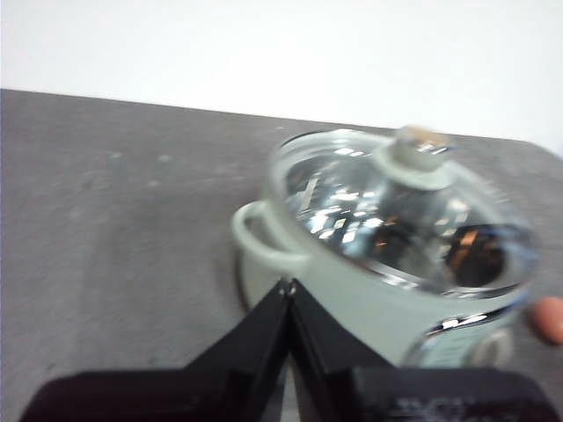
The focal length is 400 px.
> Which is further off, the spot at pixel (223, 287) or the spot at pixel (494, 121)? Answer in a sentence.
Of the spot at pixel (223, 287) and the spot at pixel (494, 121), the camera is farther from the spot at pixel (494, 121).
> How far is the spot at pixel (376, 142) from me, looking through this camera in inches? Answer in a sentence.
The spot at pixel (376, 142) has a depth from the camera of 17.0 inches.
> what's the real distance the spot at pixel (494, 121) to the spot at pixel (376, 142)
Measure in inches. Answer in a sentence.
As the crow flies, the spot at pixel (494, 121) to the spot at pixel (376, 142) is 26.2 inches.
> Which has the larger depth value, the spot at pixel (195, 243) or the spot at pixel (194, 295)? Answer in a sentence.
Of the two, the spot at pixel (195, 243) and the spot at pixel (194, 295), the farther is the spot at pixel (195, 243).
> What's the distance from my viewpoint to the spot at pixel (493, 207) in inches? Answer in a sentence.
The spot at pixel (493, 207) lies at roughly 15.5 inches from the camera.
> Where along the depth axis is the spot at pixel (246, 287), counting from the camera in inches? Answer in a sentence.
The spot at pixel (246, 287) has a depth from the camera of 14.2 inches.
